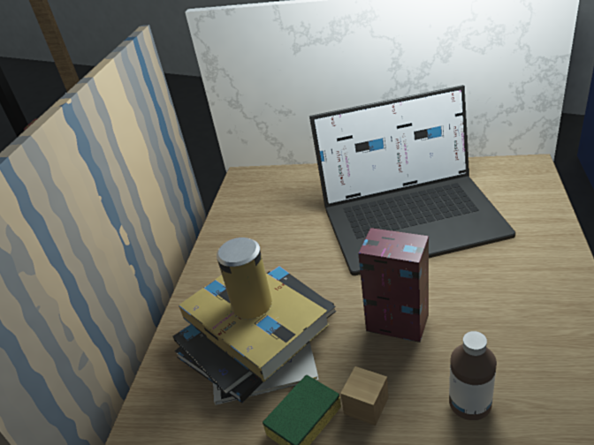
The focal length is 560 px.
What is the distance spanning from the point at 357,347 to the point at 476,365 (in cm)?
23.7

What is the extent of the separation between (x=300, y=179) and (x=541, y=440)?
0.796m

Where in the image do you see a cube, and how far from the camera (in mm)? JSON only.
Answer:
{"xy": [364, 395], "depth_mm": 775}

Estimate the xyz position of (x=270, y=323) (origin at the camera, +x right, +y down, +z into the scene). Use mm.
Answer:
(-41, 160, 883)

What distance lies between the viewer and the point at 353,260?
1.063 metres

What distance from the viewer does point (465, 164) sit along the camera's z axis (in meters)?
1.222

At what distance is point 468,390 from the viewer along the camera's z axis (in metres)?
0.736

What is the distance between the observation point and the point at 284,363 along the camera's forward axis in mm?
856

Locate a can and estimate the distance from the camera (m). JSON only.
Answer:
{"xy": [245, 277], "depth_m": 0.839}

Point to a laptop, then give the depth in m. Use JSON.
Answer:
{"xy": [403, 174], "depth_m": 1.210}

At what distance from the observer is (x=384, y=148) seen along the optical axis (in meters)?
1.181

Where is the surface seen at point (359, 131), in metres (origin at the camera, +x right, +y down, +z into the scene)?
(0.131, -0.190, 1.159)

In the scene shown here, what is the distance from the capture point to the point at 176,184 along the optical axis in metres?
1.380

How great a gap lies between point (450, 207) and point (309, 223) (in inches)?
11.81

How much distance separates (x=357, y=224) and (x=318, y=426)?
472 mm

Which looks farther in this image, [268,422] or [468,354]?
[268,422]

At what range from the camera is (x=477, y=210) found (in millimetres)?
1129

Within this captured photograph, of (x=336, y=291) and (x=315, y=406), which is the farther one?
(x=336, y=291)

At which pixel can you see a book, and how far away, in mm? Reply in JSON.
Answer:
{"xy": [260, 334], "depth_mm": 868}

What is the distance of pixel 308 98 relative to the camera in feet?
4.226

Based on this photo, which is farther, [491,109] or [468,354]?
[491,109]
